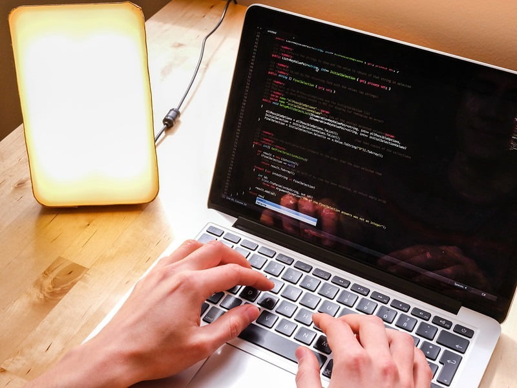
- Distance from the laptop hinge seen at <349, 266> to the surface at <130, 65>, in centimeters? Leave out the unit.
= 29.5
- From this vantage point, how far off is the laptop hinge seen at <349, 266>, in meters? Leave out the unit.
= 0.861
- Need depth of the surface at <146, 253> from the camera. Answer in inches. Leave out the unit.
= 35.2
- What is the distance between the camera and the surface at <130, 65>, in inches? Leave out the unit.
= 34.6
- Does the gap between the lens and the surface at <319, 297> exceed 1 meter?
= Nope
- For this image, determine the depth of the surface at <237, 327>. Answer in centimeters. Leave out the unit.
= 78.1
